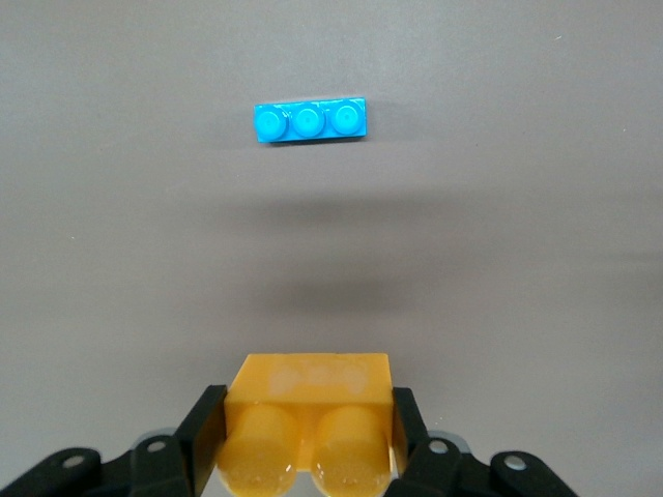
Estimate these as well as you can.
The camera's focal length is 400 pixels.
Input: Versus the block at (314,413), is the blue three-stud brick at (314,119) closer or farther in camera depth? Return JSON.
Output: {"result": "farther"}
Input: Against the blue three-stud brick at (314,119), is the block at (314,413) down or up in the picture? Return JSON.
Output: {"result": "down"}
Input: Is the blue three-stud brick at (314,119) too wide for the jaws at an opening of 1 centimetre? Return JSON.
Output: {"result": true}
